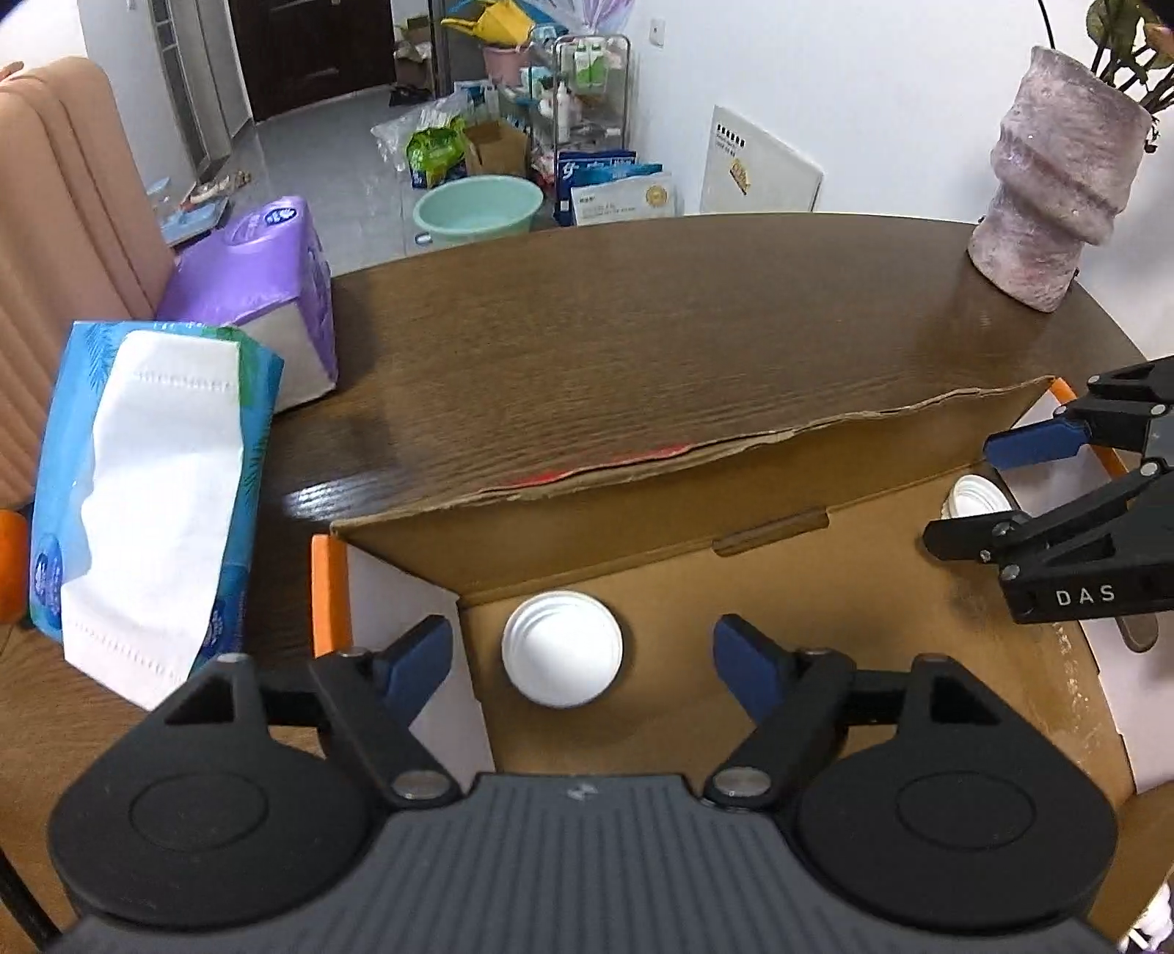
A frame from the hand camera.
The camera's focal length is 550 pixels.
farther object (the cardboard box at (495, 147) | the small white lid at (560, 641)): The cardboard box.
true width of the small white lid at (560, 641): 4.1cm.
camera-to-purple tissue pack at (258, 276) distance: 22.6cm.
